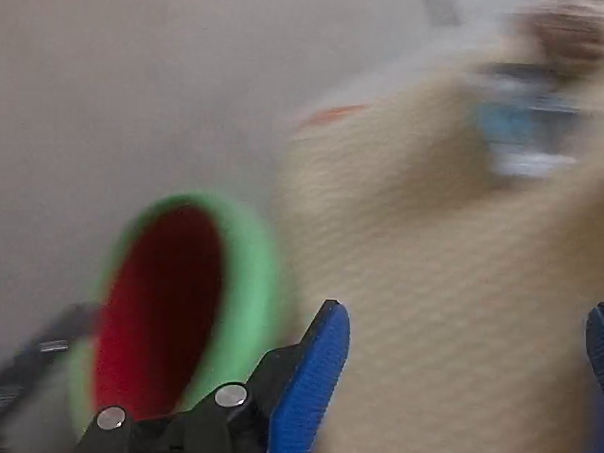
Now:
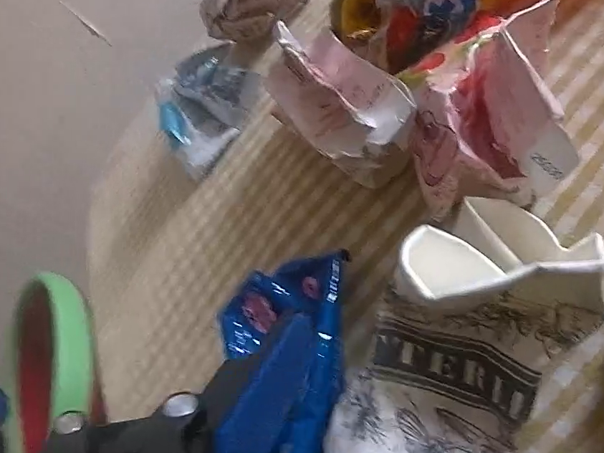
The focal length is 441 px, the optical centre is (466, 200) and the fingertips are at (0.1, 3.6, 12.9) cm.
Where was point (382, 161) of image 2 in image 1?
out of view
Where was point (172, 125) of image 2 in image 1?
[490, 125]
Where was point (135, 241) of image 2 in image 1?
[391, 210]
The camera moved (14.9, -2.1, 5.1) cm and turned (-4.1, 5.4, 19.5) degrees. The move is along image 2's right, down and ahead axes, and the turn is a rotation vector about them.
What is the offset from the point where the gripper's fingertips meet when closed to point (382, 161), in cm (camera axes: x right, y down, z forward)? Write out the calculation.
Match in image 1: out of view, so can't triangulate
Depth ≈ 15.9 cm
Right of the camera = (x - centre x) * depth / focal length = (382 - 466) * 15.9 / 441 = -3.0 cm
Down from the camera = (y - centre y) * depth / focal length = (161 - 200) * 15.9 / 441 = -1.4 cm
From the fingertips = (right, down, depth) - fingertips = (-3.0, -1.4, 15.9) - (0.1, 3.6, 12.9) = (-3.1, -5.0, 3.0) cm
If I closed now, would that point be between the fingertips? no
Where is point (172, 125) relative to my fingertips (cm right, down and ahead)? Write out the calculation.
Match in image 1: (490, 125)
Lens distortion: too large to triangulate
Depth ≈ 21.3 cm
Right of the camera ≈ -17.2 cm
Down from the camera ≈ -4.4 cm
From the fingertips = (right, down, depth) - fingertips = (-17.2, -4.4, 21.3) - (0.1, 3.6, 12.9) = (-17.3, -8.0, 8.4) cm
If I closed now, would that point be between the fingertips? no
